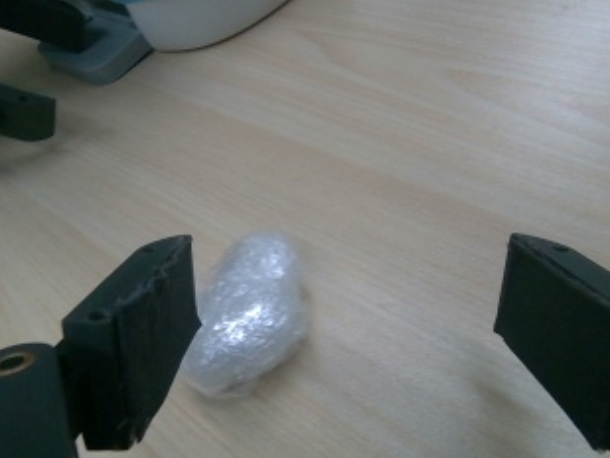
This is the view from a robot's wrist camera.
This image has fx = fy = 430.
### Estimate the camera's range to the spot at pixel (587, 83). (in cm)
17.3

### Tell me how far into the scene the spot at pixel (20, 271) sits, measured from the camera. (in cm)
17.0

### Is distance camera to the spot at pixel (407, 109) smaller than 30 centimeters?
yes

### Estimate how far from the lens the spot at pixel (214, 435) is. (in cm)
12.3

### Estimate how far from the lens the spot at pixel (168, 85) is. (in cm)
22.4

